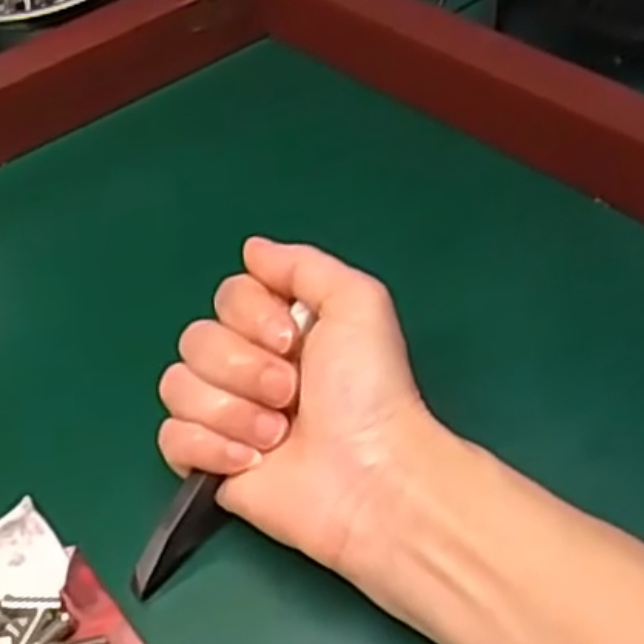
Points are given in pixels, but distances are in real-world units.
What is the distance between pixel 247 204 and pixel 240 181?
0.014 metres

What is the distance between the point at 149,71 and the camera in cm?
47.9

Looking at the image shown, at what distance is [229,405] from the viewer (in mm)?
305

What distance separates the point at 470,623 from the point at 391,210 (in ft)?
0.927

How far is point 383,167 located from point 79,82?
0.157 m

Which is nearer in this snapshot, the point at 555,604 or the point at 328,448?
the point at 555,604

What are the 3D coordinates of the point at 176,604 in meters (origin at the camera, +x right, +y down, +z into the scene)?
(-0.047, 0.091, 0.309)

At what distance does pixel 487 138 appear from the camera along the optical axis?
463 millimetres

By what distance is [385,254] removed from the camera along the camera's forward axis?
0.518m

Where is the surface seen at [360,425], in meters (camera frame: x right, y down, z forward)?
(0.011, 0.030, 0.279)

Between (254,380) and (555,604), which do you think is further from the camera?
(254,380)

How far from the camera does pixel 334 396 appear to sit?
0.284 metres

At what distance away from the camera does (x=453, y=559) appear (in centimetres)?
26.7

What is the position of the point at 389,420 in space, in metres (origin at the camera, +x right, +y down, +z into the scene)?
(0.019, 0.029, 0.281)

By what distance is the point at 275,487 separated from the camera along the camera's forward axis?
290 mm

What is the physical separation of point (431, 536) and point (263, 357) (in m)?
0.077

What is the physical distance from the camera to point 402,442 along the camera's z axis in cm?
27.8

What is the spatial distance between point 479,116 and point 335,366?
21.7 centimetres

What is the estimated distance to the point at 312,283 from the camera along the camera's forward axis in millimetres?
309

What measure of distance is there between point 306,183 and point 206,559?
0.271 m
